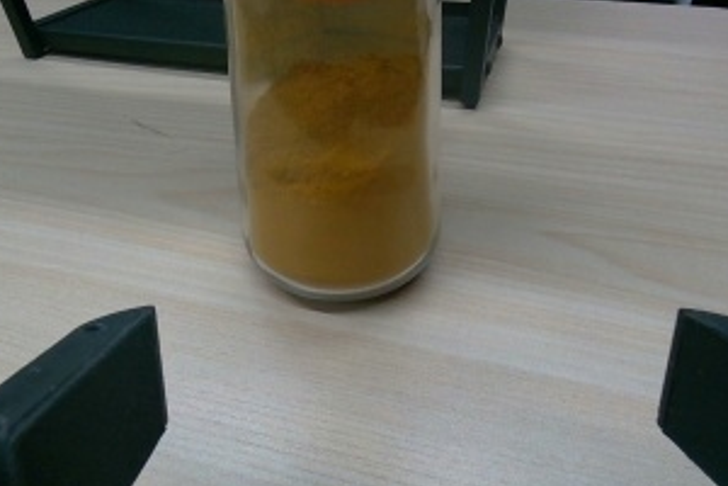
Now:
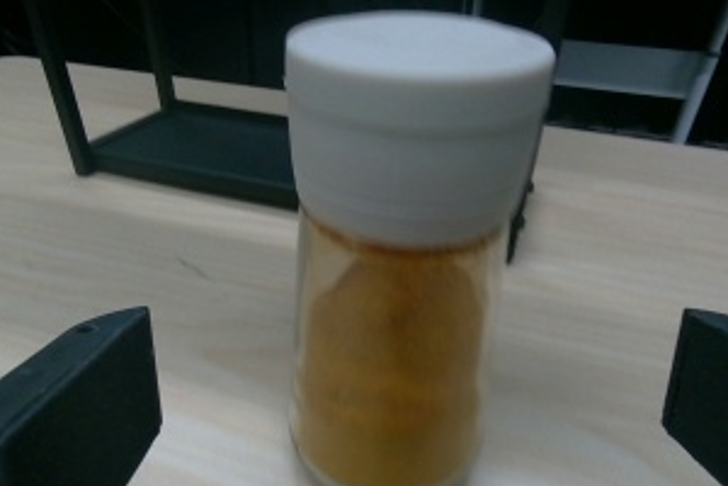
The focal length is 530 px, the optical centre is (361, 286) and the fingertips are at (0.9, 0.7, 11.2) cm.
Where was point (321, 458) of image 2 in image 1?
[273, 251]
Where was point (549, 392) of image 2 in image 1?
[511, 209]
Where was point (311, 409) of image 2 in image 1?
[256, 193]
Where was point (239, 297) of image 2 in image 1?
[197, 149]
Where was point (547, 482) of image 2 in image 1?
[506, 278]
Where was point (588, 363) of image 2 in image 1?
[552, 184]
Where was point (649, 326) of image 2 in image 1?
[616, 153]
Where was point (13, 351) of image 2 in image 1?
out of view
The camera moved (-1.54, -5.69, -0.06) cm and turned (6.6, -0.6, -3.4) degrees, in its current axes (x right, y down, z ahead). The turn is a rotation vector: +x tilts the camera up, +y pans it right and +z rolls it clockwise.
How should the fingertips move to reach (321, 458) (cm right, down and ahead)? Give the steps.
In image 1: (273, 251)
Lens distortion: small
Corrected for the turn = (273, 251) rotated by (-6.6, 0.6, 3.4) degrees = (279, 307)
Parallax in y = 307 - 458 = -151 px
Pixels from centre = 307 - 286 = 21 px
Depth = (focal length × move down - pixels from centre × move ahead) / parallax = (530 × (-5.69) - 21 × (-0.06)) / (-151) = (-3015.7 - (-1.26)) / (-151) = -3014.44 / (-151) = 20.0 cm
Right of the camera = (x - centre x) × depth / focal length = (321 - 361) × 20.0 / 530 = -1.5 cm
Down from the camera = (y - centre y) × depth / focal length = (458 - 286) × 20.0 / 530 = 6.5 cm
Offset = (right, down, depth) - fingertips = (-1.5, 6.5, 20.0) - (0.9, 0.7, 11.2) = (-2.4, 5.8, 8.8) cm
If I closed now, would that point be between the fingertips? no
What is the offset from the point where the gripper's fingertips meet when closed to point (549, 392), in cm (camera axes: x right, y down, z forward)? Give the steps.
In image 1: (511, 209)
Lens distortion: small
Corrected for the turn = (511, 209) rotated by (-6.6, 0.6, 3.4) degrees = (518, 280)
Parallax in y = 280 - 392 = -112 px
Pixels from centre = 280 - 286 = -6 px
Depth = (focal length × move down - pixels from centre × move ahead) / parallax = (530 × (-5.69) - (-6) × (-0.06)) / (-112) = (-3015.7 - 0.36) / (-112) = -3016.06 / (-112) = 26.9 cm
Right of the camera = (x - centre x) × depth / focal length = (549 - 361) × 26.9 / 530 = 9.5 cm
Down from the camera = (y - centre y) × depth / focal length = (392 - 286) × 26.9 / 530 = 5.4 cm
Offset = (right, down, depth) - fingertips = (9.5, 5.4, 26.9) - (0.9, 0.7, 11.2) = (8.6, 4.7, 15.7) cm
If I closed now, would that point be between the fingertips? no
